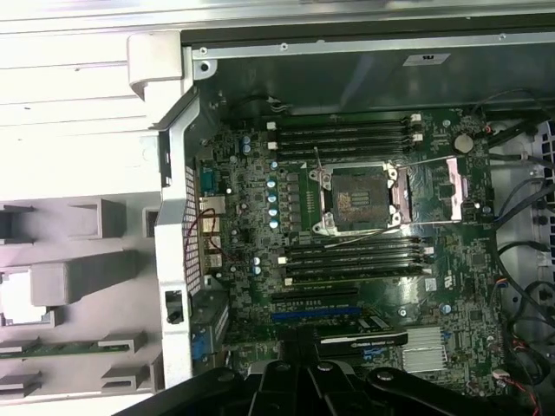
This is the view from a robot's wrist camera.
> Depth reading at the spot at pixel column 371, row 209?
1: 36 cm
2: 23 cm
1
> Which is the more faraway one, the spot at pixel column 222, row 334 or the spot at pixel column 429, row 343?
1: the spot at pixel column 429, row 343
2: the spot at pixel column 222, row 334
1
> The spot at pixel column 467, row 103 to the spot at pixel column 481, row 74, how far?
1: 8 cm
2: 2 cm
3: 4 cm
1
